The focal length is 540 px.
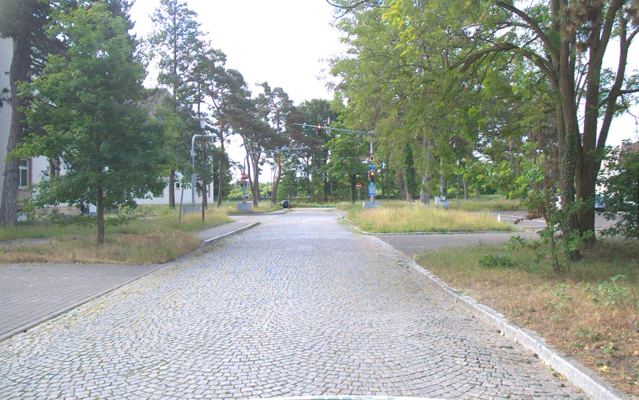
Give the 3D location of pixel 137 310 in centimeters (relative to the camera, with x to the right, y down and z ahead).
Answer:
(-274, 159, 787)

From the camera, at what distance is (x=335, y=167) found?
244 feet

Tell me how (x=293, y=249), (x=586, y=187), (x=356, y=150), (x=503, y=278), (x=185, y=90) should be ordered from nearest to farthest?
(x=503, y=278) → (x=586, y=187) → (x=293, y=249) → (x=185, y=90) → (x=356, y=150)

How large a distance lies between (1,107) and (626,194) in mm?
29985

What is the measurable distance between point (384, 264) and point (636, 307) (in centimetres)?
740

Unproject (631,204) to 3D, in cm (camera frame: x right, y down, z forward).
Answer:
(695, 17, 1216)

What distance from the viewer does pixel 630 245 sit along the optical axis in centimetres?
1146

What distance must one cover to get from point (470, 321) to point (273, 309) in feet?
8.87

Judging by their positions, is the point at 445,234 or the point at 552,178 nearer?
the point at 552,178

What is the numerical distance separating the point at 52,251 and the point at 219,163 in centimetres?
5154

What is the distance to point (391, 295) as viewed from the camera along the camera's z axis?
8.80m

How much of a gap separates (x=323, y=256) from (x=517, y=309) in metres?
8.01

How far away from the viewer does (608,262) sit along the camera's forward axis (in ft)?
34.5

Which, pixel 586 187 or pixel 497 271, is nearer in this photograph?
pixel 497 271

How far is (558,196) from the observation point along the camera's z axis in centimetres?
914

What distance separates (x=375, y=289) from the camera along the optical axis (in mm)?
9221

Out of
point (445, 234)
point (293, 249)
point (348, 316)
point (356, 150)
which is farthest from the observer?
point (356, 150)

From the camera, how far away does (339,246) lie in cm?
1719

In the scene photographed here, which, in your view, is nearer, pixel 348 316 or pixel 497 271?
pixel 348 316

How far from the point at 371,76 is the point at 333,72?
271cm

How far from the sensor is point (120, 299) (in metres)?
9.05

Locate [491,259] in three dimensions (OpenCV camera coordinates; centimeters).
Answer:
(315, 113, 1019)

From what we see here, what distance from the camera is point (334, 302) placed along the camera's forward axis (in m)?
8.06
